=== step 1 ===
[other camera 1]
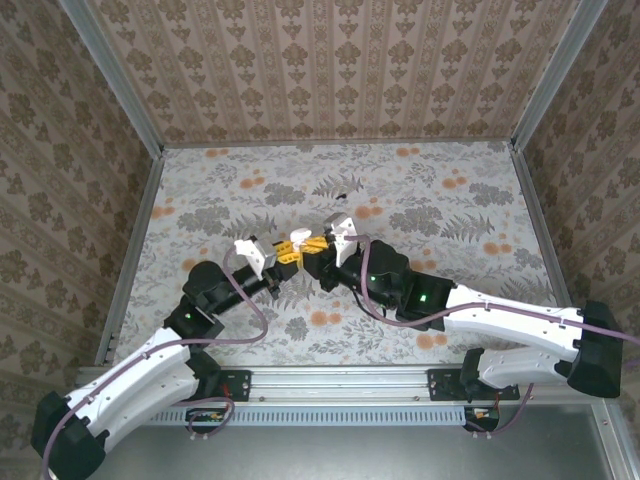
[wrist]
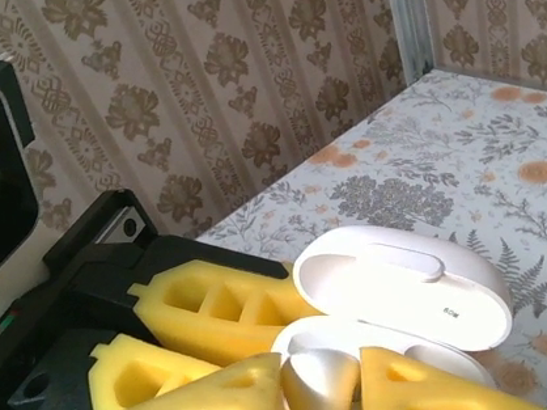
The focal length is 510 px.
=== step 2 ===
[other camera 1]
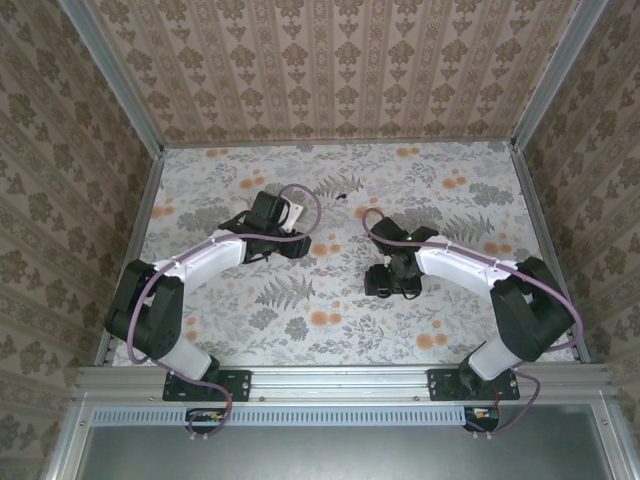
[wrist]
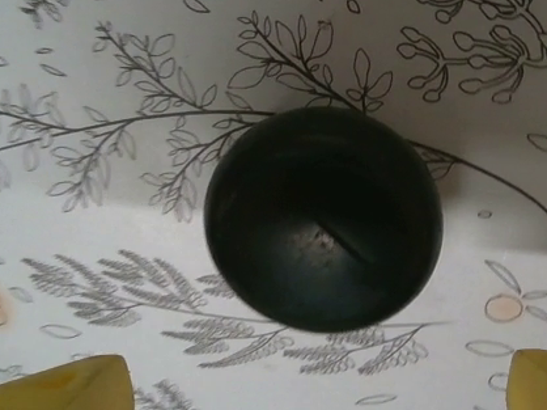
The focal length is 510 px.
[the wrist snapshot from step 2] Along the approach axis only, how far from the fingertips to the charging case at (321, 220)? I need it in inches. 0.7
